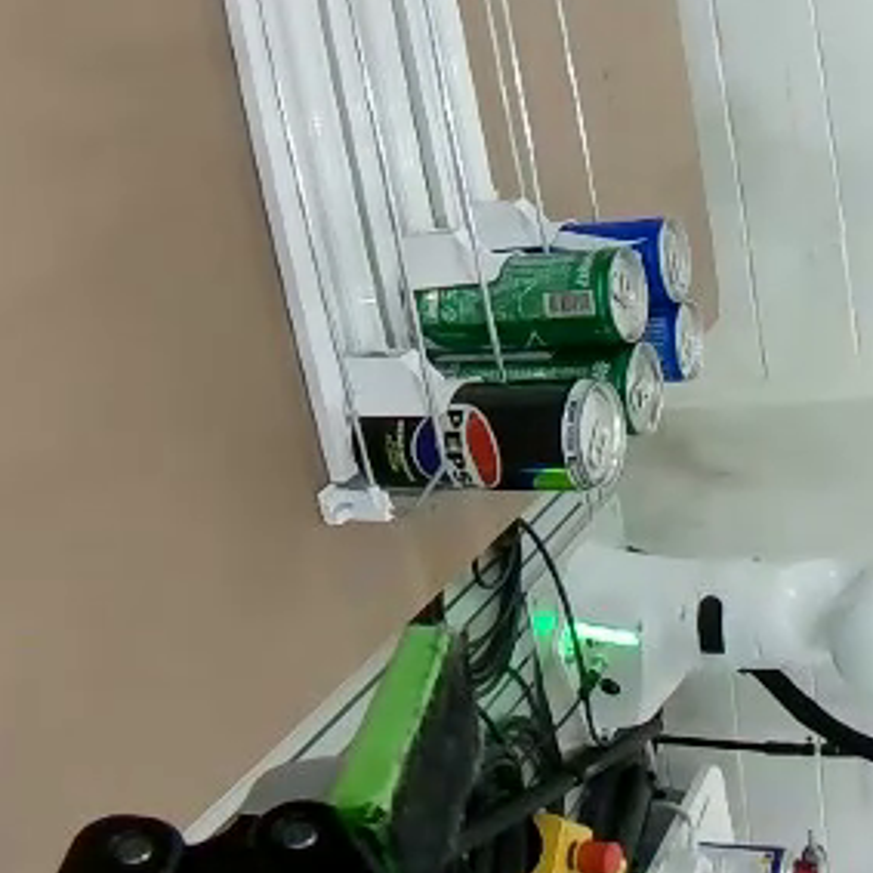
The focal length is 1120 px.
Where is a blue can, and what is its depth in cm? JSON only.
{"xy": [674, 331], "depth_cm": 65.9}
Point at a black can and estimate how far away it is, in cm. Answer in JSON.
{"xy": [516, 436], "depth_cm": 53.0}
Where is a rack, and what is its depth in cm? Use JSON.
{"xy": [384, 205], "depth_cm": 62.1}
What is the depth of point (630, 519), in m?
2.300
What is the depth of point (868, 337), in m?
2.041
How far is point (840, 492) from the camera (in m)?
2.097
